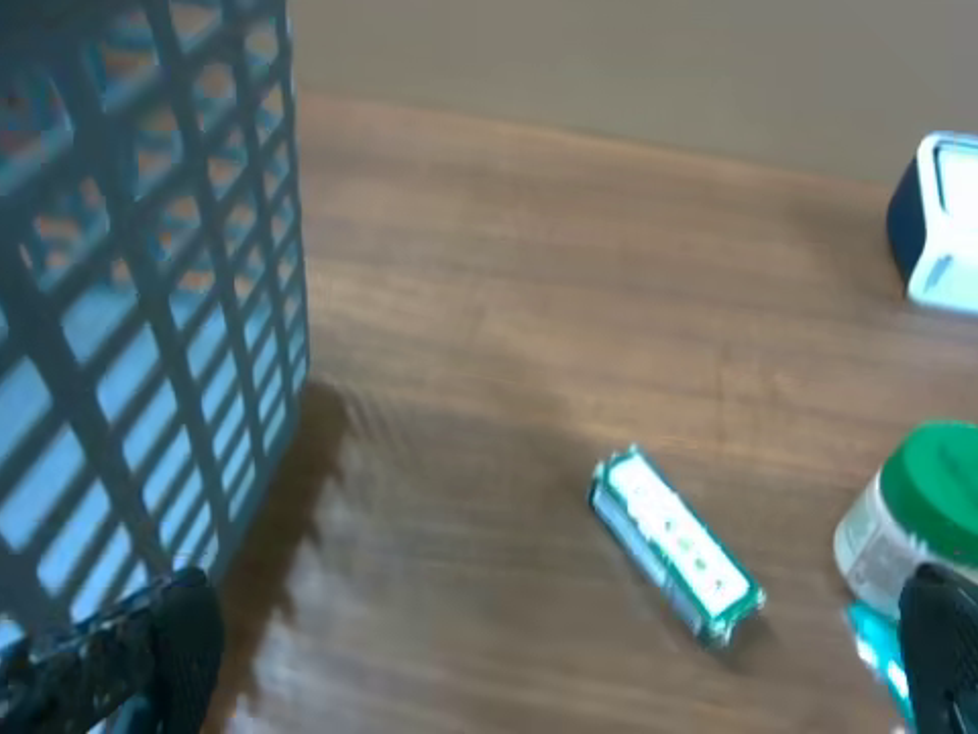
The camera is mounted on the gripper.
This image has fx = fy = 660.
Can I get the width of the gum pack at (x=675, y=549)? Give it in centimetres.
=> roughly 3.9 centimetres
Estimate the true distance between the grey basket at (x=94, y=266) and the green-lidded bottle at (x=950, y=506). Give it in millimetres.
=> roughly 308 millimetres
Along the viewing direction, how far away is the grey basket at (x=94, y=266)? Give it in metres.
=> roughly 0.152 metres
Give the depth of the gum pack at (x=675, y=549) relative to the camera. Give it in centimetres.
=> roughly 31.2 centimetres
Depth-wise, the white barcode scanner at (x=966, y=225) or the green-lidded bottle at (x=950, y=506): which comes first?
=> the green-lidded bottle
